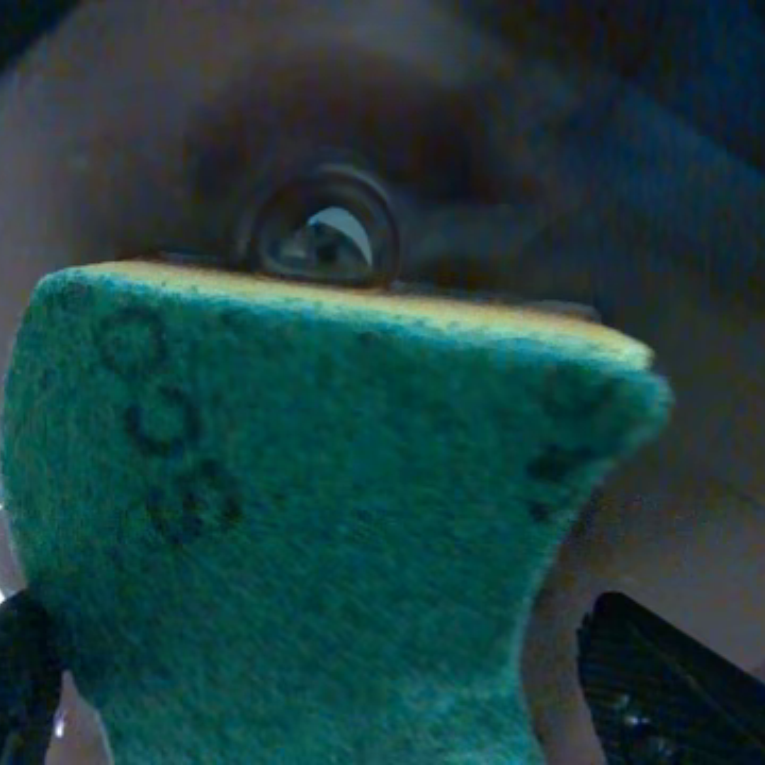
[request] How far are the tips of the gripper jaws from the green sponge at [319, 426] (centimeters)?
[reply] 3.6
